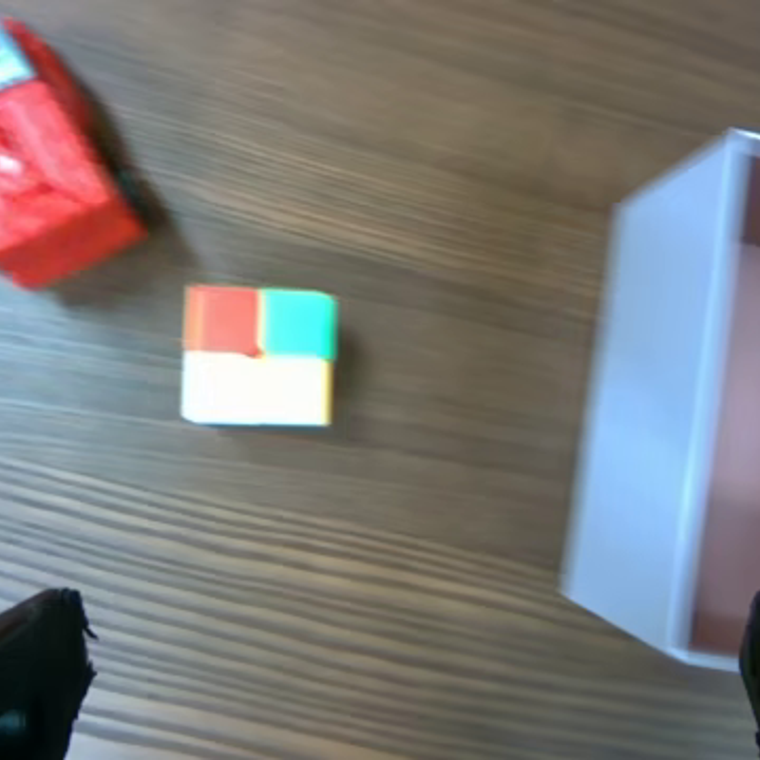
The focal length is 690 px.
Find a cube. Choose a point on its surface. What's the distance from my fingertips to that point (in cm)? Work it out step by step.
Where the fingertips would meet: pixel (412, 624), depth ~ 9.5 cm
Cube: pixel (260, 345), depth ~ 24.8 cm
Ahead = object depth - fingertip depth = 24.8 - 9.5 = 15.3 cm
Right of the fingertips ~ -5.7 cm
Down from the fingertips ~ -4.7 cm
Straight-line distance = sqrt(ahead**2 + right**2 + down**2) = sqrt(15.3**2 + (-5.7)**2 + (-4.7)**2) = 17.0 cm
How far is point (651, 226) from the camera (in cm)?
30.3
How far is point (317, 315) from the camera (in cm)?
25.4
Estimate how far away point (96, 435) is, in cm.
28.2
